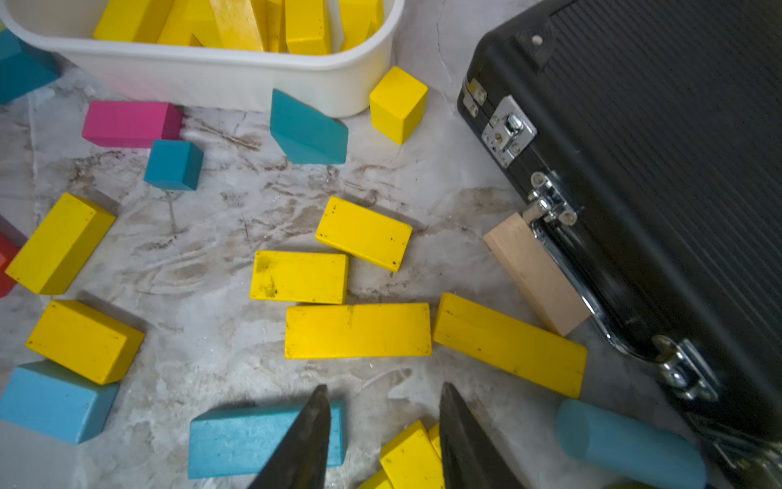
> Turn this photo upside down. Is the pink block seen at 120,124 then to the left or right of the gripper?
Right
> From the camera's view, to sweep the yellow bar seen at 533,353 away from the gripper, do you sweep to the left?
No
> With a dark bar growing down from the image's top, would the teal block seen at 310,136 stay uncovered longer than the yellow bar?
No
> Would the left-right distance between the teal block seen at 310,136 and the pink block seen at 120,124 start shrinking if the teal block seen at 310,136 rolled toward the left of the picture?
Yes
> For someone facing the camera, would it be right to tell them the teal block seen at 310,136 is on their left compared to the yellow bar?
No
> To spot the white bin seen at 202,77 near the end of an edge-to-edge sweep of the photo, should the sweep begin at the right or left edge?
Right
